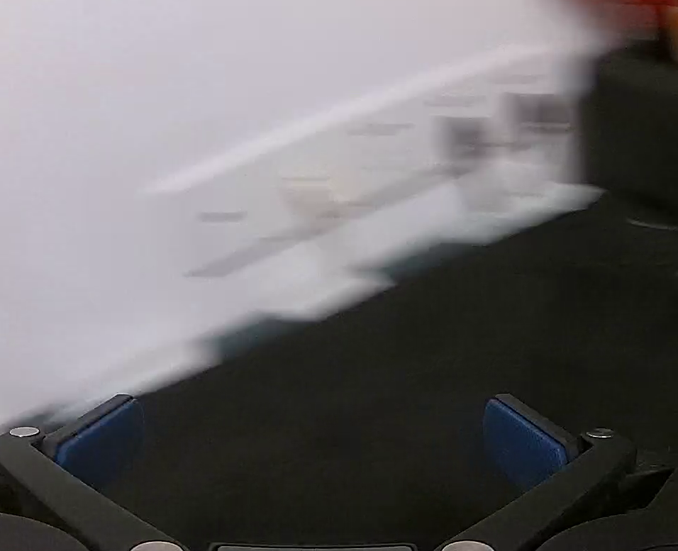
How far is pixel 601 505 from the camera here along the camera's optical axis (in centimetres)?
7.1

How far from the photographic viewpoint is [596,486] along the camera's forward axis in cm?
7.0

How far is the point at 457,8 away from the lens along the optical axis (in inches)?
18.45

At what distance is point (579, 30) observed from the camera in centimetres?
50.2

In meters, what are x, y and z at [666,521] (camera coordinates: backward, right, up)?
(-0.056, 0.045, -0.034)

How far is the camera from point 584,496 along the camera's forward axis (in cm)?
6.8

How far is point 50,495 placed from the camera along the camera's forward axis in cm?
6.5

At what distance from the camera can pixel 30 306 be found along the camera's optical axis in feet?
1.474

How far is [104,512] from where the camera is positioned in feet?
0.208

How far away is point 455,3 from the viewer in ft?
1.529

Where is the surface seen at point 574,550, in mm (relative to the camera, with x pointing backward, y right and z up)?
(-54, 29, -34)
